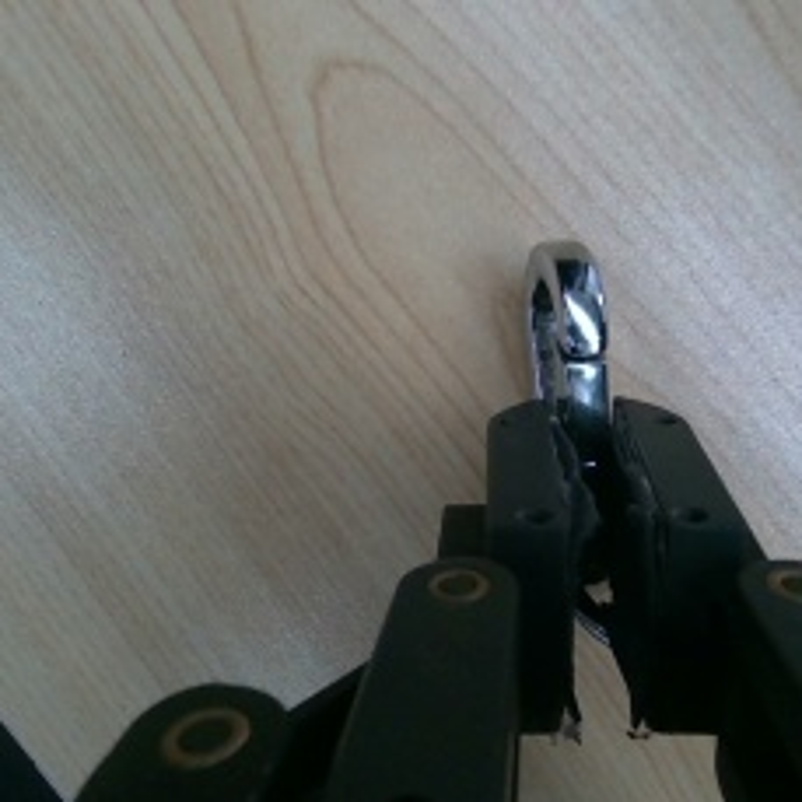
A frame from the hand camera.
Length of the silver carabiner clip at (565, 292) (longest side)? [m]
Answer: 0.023m
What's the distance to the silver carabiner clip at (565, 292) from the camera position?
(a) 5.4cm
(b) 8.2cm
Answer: b
